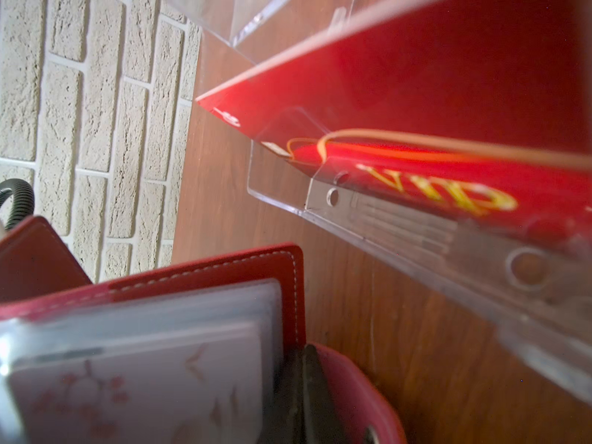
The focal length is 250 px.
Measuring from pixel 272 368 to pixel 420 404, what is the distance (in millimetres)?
40

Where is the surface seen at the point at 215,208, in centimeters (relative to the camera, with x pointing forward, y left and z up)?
(24.5, 7.8, 1.2)

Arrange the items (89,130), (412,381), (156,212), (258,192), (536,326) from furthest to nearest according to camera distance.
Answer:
(156,212) → (89,130) → (258,192) → (412,381) → (536,326)

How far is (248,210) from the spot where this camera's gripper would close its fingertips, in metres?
0.10

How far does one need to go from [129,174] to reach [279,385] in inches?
20.31

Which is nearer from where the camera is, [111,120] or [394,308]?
[394,308]

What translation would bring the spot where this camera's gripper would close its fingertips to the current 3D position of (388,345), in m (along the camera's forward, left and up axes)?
(-0.020, -0.027, 0.014)

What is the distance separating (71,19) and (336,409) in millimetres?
592

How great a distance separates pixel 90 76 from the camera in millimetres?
413

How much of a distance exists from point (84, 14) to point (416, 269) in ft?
1.93

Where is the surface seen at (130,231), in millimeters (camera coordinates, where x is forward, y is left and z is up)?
(491, 319, -16)

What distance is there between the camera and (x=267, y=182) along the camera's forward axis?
15.4cm

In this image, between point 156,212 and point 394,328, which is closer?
point 394,328

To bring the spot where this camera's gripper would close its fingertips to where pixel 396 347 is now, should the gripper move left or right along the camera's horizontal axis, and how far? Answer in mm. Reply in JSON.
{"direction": "right", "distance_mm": 28}

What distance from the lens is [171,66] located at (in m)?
0.47

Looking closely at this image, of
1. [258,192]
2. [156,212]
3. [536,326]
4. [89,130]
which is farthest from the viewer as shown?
[156,212]

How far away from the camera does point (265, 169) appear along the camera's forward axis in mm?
156

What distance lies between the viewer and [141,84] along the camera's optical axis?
45.2 cm

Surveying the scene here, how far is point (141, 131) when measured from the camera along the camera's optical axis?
0.47 metres

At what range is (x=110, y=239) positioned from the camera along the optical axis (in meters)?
0.48

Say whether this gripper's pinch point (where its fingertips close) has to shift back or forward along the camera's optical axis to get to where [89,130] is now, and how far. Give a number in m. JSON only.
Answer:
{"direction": "forward", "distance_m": 0.332}

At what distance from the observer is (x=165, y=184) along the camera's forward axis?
0.51m

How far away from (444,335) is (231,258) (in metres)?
0.06

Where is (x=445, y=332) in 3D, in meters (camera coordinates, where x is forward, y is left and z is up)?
(0.062, -0.037, -0.026)

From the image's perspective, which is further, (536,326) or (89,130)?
(89,130)

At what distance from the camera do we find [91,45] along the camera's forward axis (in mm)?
406

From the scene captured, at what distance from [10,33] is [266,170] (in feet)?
1.63
